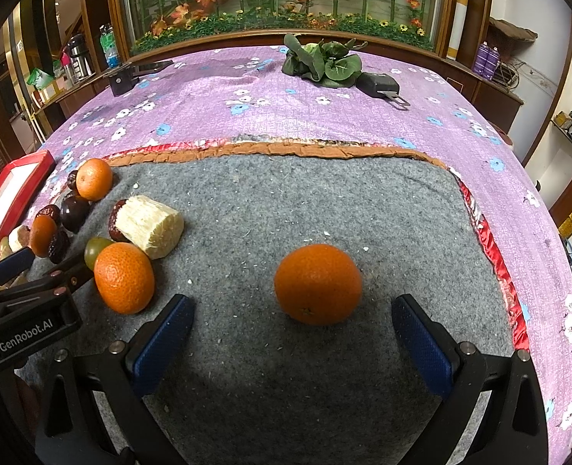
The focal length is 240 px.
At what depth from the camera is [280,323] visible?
105mm

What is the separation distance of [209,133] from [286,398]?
8.47 inches

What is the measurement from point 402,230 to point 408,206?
0.022 m

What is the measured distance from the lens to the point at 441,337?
6.7 centimetres

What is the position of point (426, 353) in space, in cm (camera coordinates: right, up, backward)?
(5.2, -4.5, -6.8)

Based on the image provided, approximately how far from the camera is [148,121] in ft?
0.785

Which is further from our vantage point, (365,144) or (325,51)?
(325,51)

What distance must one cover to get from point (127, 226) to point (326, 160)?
0.449 ft

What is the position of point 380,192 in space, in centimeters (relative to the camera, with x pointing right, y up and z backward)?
(6.4, 2.7, -15.0)

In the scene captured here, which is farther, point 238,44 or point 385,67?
point 238,44

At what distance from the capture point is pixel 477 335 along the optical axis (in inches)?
3.54

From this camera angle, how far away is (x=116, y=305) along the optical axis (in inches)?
3.49

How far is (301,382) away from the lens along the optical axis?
88mm

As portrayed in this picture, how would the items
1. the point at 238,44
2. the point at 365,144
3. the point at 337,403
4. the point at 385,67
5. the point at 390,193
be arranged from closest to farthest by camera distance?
the point at 337,403 < the point at 390,193 < the point at 365,144 < the point at 385,67 < the point at 238,44

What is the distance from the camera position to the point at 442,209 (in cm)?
14.0

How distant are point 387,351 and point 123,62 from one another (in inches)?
65.06

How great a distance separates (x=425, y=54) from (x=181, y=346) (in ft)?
4.588

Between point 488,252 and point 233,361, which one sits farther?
point 488,252

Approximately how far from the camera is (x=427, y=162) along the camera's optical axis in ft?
0.499

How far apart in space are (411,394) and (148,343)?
113mm

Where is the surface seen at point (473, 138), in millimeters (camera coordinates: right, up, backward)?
(237, 120, -213)

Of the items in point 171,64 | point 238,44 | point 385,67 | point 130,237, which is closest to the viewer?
point 130,237

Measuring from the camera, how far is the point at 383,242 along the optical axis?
128 mm
